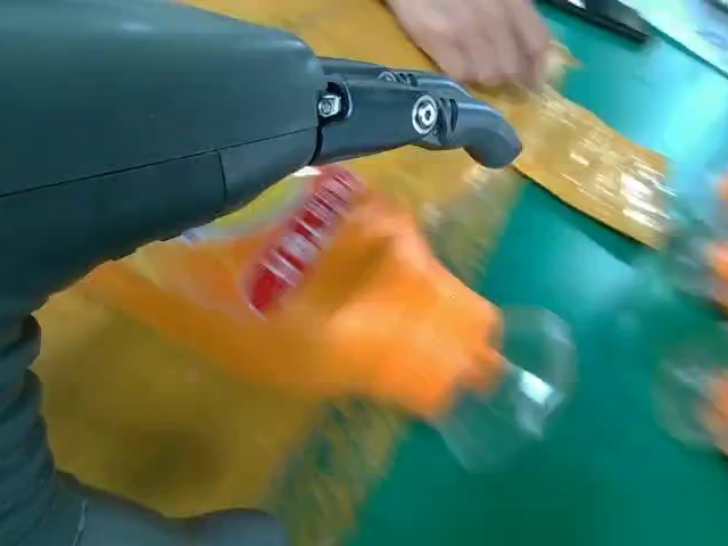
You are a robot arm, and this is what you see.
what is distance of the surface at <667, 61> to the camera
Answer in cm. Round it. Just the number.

38

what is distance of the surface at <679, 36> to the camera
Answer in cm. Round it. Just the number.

41

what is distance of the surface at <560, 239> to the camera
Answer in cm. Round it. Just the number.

24

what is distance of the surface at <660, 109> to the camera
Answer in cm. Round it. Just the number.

34

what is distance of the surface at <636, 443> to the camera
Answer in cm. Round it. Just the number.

19

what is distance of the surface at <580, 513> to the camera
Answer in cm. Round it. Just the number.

17

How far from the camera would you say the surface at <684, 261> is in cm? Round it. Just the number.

25

